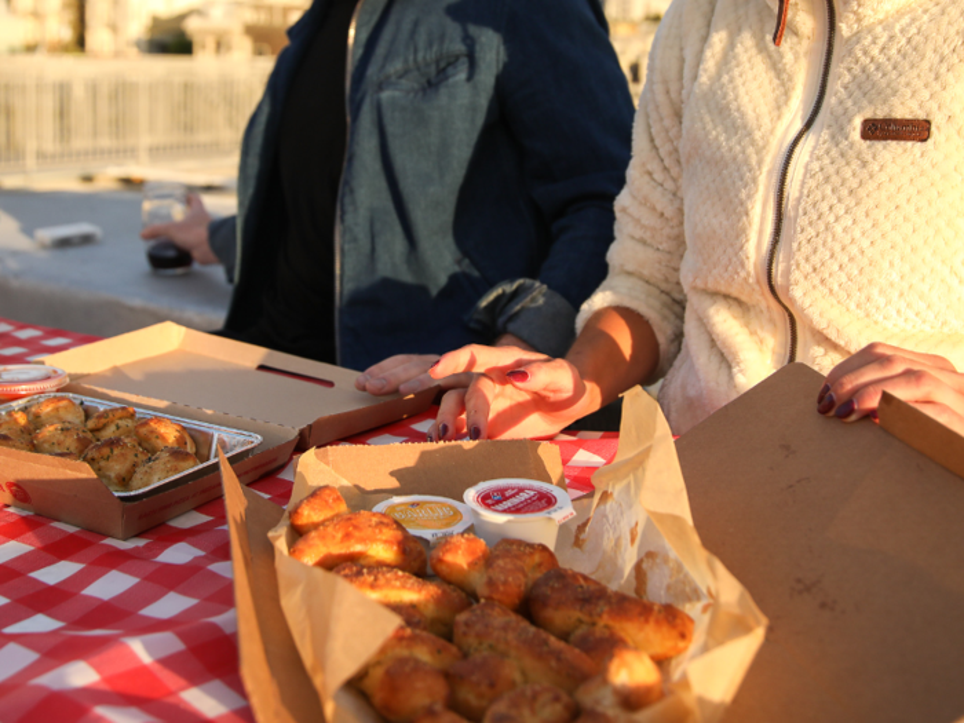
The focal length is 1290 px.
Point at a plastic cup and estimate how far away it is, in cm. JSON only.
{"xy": [165, 212], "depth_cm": 167.7}
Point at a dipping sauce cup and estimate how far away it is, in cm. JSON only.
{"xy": [518, 510], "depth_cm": 74.9}
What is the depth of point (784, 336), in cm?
96.6
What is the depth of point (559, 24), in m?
1.241
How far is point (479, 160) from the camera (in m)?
1.286
